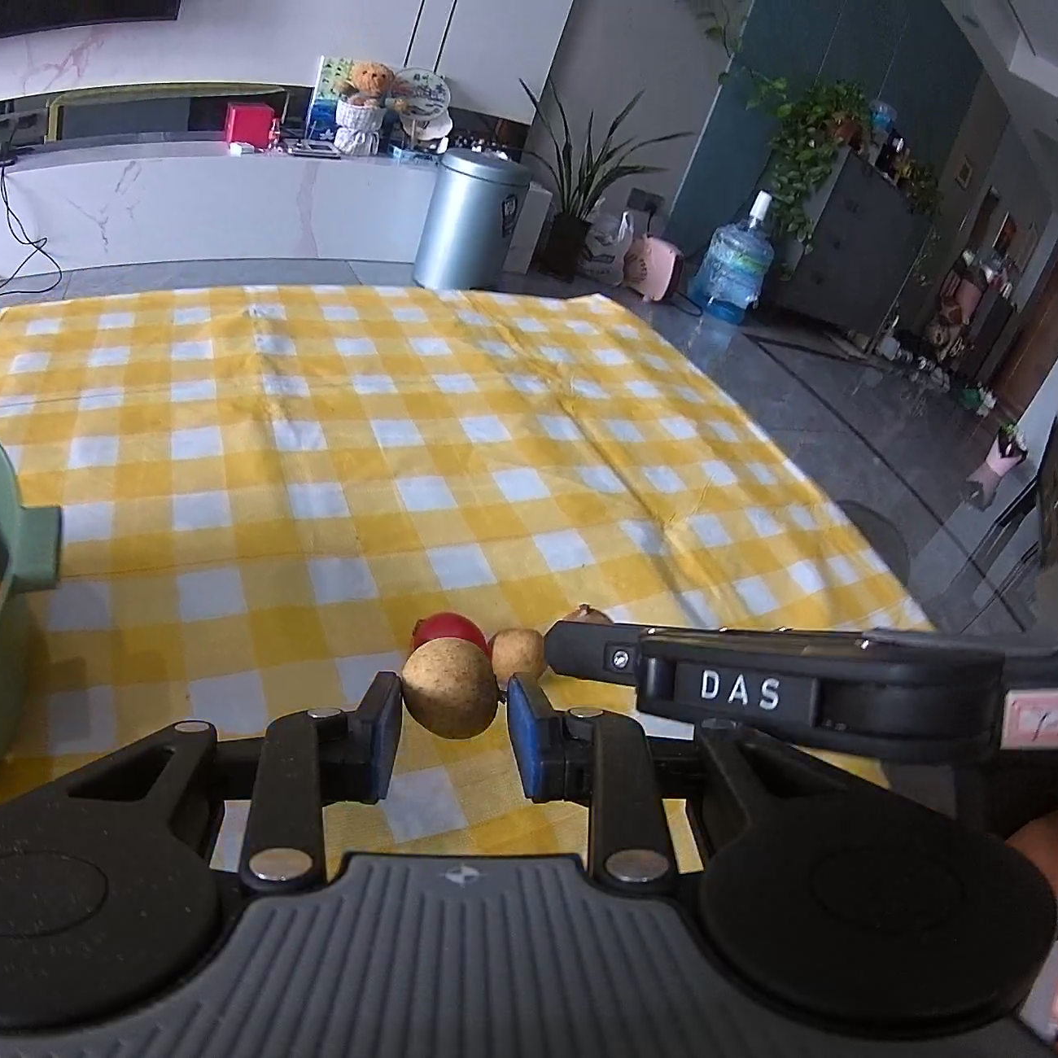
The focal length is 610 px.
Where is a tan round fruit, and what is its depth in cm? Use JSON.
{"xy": [451, 692], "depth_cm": 14.6}
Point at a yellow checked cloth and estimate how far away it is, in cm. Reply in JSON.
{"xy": [279, 475], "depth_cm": 32.5}
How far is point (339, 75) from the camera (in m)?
1.364
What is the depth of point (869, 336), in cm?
287.8
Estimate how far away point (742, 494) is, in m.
0.437
